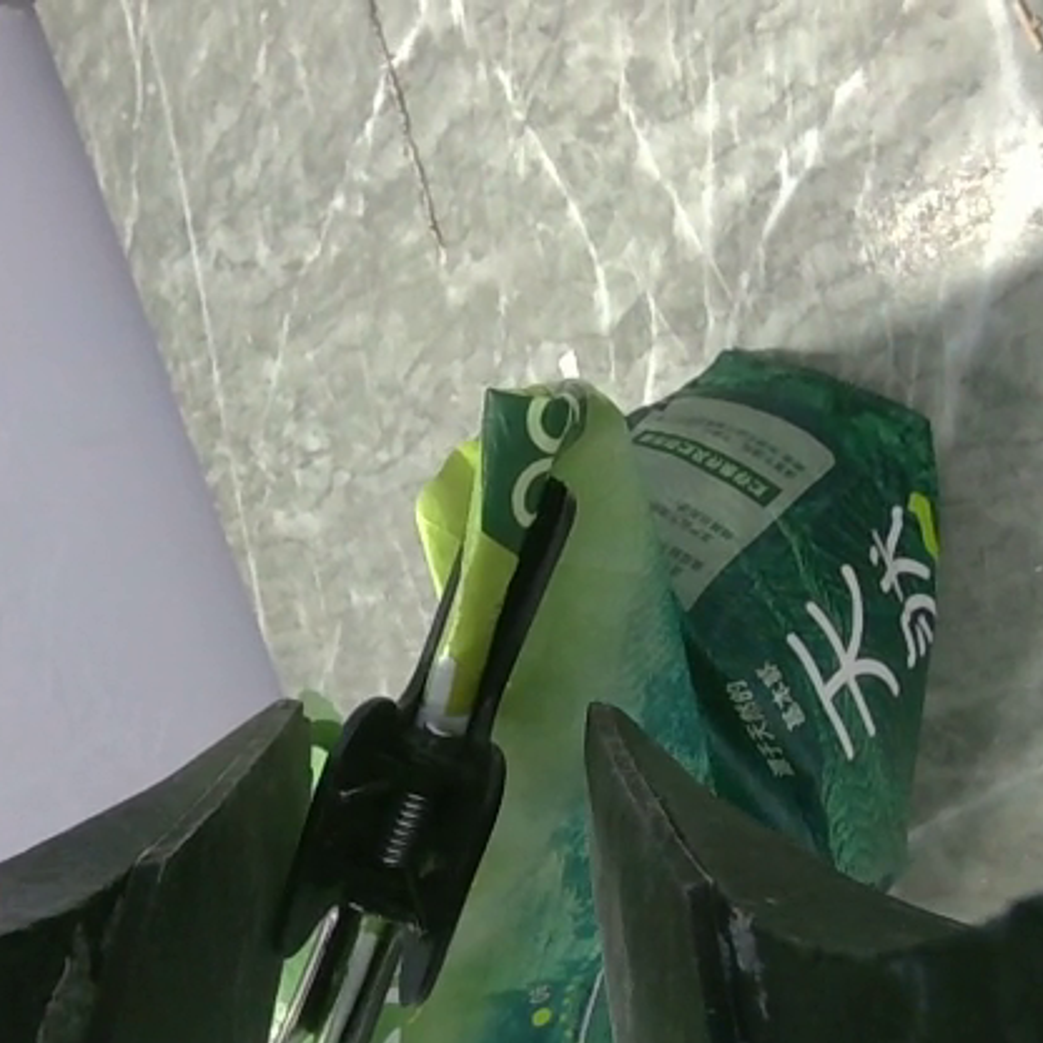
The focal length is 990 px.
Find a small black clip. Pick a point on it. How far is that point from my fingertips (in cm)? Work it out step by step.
Where the fingertips would meet: pixel (447, 719), depth ≈ 14.9 cm
Small black clip: pixel (399, 826), depth ≈ 13.5 cm
Forward = object depth − fingertip depth = 13.5 − 14.9 = -1.4 cm
Right of the fingertips ≈ -0.6 cm
Down from the fingertips ≈ 1.3 cm
Total distance = √(forward² + right² + down²) = √((-1.4)² + (-0.6)² + 1.3²) = 2.0 cm
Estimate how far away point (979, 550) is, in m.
0.234
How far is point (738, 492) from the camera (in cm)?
21.3
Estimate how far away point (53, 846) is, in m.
0.089
